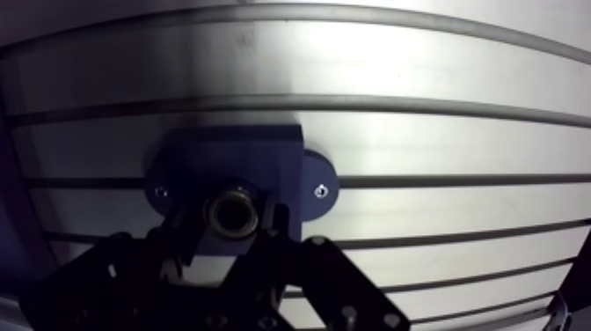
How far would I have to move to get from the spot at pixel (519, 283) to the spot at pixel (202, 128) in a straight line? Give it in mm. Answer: ~317 millimetres
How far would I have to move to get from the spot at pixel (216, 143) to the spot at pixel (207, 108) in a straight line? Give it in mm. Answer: ~30 millimetres
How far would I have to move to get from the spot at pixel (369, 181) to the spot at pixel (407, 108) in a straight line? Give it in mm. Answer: ~52 millimetres
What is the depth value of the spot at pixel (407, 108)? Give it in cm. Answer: ~18.9 centimetres
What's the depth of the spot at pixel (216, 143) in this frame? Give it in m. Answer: ~0.168 metres
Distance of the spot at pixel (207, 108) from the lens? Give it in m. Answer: ~0.185 metres
